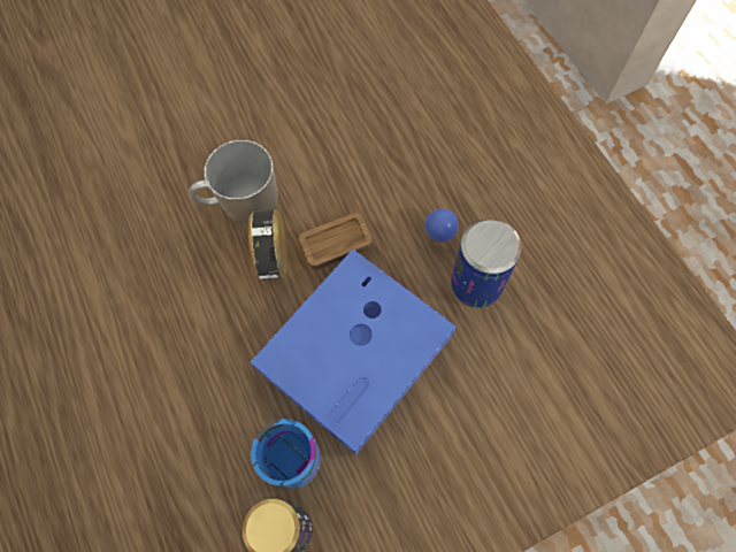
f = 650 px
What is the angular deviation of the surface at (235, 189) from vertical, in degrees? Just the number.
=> 89
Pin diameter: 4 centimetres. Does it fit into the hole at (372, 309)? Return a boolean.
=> false
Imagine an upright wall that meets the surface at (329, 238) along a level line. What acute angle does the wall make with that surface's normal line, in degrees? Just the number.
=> 1
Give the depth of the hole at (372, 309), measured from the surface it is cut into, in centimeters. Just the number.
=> 2
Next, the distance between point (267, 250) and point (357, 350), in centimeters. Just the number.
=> 16
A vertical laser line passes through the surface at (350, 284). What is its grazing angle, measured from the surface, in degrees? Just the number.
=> 90
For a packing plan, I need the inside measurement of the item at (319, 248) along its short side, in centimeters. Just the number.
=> 4
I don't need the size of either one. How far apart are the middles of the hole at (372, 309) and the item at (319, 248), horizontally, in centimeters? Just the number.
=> 11
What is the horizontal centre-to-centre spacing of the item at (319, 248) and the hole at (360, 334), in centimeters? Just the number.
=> 14
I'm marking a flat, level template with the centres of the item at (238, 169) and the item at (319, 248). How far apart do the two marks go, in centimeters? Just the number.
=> 14
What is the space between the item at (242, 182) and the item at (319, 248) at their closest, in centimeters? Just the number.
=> 6
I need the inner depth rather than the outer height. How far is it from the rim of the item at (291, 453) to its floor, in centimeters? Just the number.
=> 6
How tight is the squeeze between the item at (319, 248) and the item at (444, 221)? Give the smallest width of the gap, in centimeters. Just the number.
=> 7
